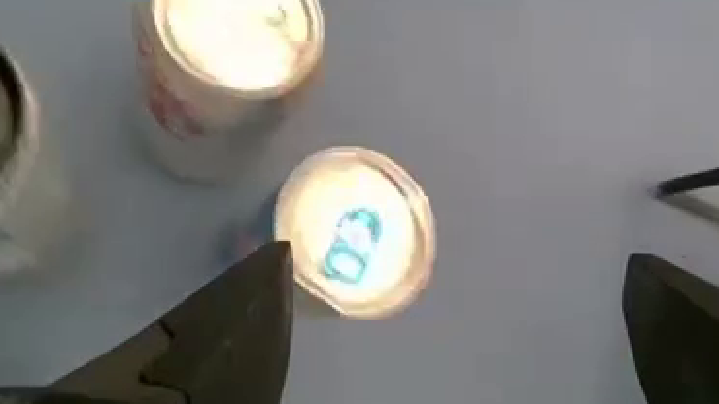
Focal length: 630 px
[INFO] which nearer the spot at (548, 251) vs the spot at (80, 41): The spot at (80, 41).
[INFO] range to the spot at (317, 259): 19 centimetres.
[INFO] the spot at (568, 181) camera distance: 38 centimetres.
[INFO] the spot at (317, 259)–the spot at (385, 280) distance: 2 centimetres.
